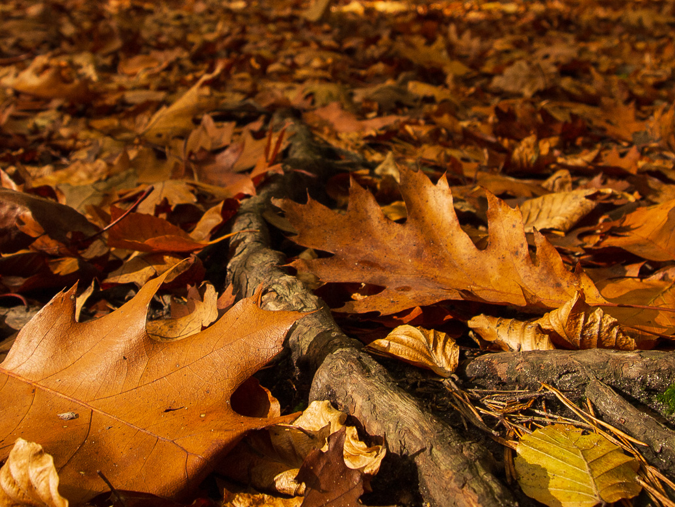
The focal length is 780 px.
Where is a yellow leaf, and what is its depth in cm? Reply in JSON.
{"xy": [575, 468], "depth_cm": 32.8}
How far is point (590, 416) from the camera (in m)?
0.361
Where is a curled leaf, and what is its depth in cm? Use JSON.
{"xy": [36, 502], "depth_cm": 30.2}
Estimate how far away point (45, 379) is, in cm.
37.5
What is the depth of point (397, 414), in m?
0.342
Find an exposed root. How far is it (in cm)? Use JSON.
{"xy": [378, 396], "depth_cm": 35.2}
